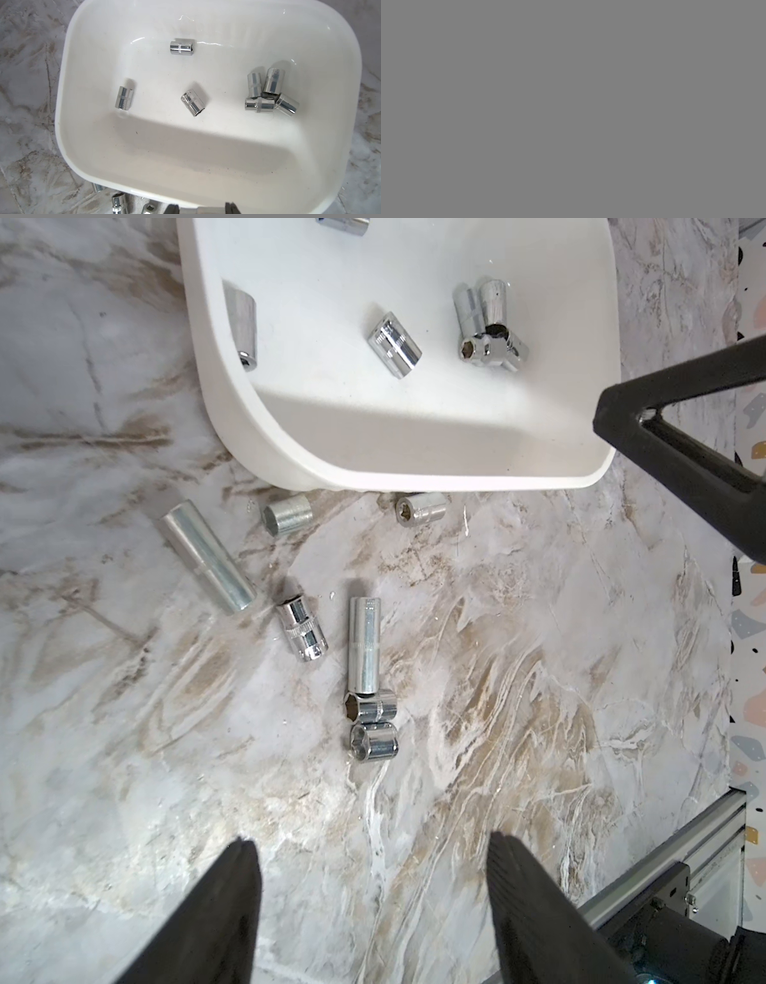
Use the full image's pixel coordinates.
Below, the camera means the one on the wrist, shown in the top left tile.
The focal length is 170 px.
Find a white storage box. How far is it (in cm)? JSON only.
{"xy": [330, 196], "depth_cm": 12.4}
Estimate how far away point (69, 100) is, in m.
0.163
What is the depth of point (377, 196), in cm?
17.7
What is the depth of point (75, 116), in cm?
17.0
